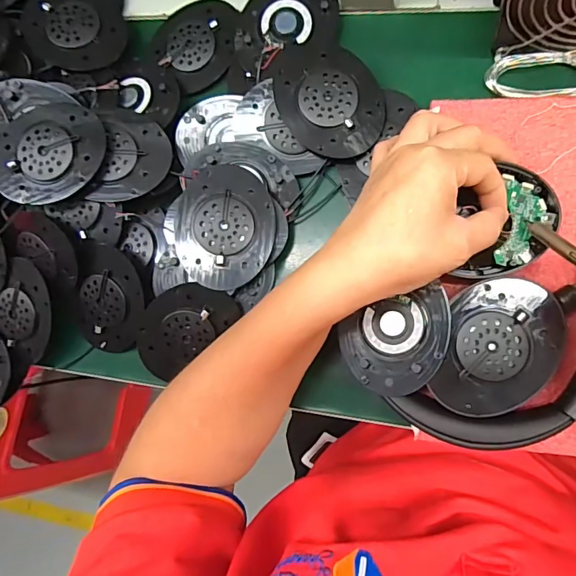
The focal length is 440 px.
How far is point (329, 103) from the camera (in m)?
0.307
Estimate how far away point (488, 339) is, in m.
0.261
